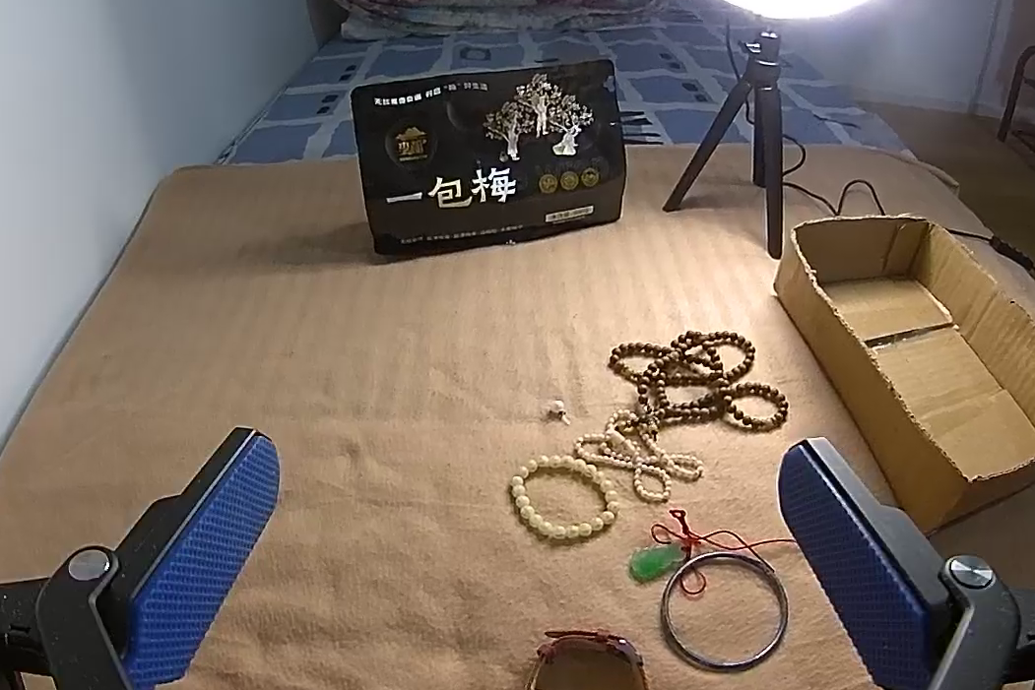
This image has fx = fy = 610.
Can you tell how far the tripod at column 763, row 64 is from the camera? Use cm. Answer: 49.2
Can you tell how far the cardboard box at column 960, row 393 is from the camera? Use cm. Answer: 36.5
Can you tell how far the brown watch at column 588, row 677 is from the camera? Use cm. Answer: 24.7
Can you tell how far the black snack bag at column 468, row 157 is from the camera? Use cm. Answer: 51.0
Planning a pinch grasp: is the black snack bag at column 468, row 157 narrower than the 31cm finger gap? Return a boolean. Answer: True
